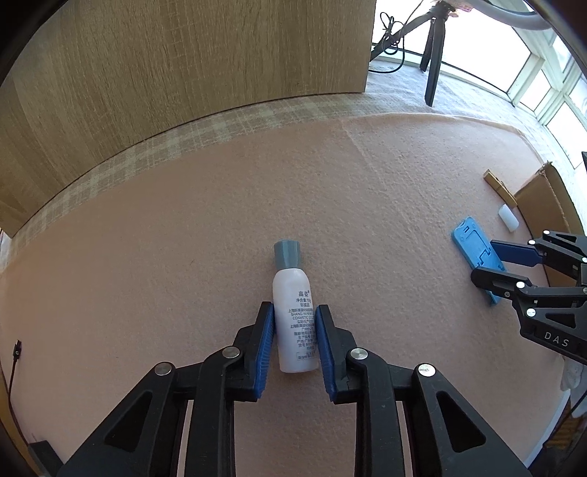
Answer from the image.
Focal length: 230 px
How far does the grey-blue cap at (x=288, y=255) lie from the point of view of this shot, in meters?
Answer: approximately 0.12 m
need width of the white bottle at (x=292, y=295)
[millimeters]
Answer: approximately 19 mm
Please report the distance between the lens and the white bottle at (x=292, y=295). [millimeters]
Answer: approximately 111 mm
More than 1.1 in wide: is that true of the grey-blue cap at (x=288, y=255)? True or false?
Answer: false
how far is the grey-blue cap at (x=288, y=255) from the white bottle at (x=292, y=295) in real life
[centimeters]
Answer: approximately 2 cm
